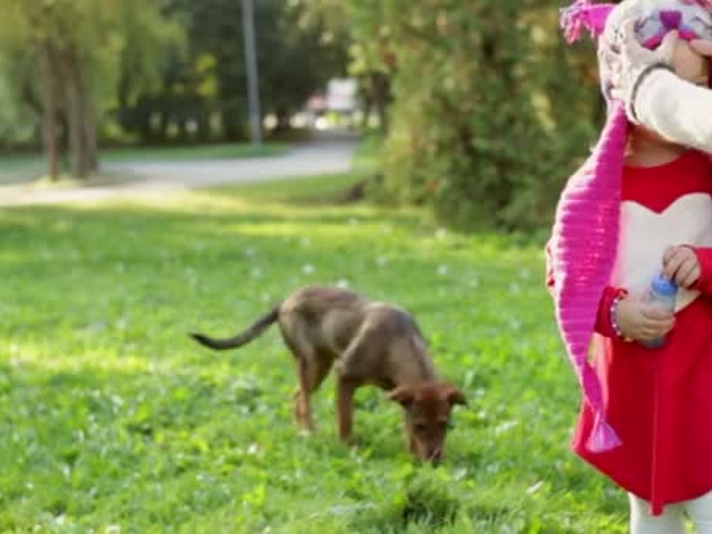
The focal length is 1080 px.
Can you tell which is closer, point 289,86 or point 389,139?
point 389,139

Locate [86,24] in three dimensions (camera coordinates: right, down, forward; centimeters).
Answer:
(-724, -654, 2945)

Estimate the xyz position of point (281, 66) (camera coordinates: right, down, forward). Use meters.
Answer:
(-4.34, -11.77, 63.74)

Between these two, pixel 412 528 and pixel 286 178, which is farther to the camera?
pixel 286 178

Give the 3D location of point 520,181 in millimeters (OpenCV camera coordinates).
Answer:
(2168, -1120, 14186)

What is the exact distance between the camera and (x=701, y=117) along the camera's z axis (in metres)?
2.28

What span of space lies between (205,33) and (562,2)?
53002 millimetres

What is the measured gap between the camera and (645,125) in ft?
8.65

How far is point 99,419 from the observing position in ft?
21.0

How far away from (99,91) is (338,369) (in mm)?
35477

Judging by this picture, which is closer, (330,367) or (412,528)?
(412,528)

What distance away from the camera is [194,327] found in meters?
9.14

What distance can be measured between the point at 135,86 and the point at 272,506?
40.4 meters

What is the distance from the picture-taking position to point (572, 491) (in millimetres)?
4764

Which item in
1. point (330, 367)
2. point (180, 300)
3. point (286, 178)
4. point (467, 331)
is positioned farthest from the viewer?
point (286, 178)

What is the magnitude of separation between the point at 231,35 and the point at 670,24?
6274 cm

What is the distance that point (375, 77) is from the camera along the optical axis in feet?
83.1

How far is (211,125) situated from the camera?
224 feet

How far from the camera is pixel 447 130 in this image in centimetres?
1436

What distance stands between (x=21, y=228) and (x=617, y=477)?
59.0 ft

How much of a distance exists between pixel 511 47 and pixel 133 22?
67.6 feet

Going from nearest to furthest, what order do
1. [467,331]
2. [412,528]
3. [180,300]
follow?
[412,528], [467,331], [180,300]

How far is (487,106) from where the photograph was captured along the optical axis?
46.0ft
